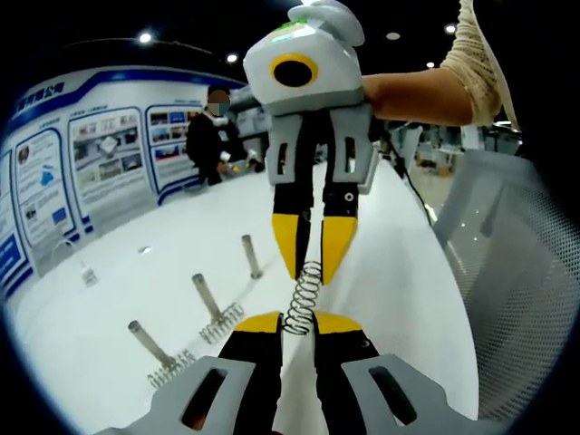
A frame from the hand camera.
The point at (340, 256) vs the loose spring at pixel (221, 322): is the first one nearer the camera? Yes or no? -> yes
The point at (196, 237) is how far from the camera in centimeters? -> The point at (196, 237) sits about 39.1 centimetres away.
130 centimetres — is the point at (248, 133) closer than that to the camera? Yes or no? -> no
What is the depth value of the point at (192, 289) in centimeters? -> Roughly 22.2 centimetres.
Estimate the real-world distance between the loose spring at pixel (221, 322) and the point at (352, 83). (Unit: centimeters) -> Roughly 23.1 centimetres.
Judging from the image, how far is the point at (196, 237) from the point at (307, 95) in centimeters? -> Approximately 38.2 centimetres.
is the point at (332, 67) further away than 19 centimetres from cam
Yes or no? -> no
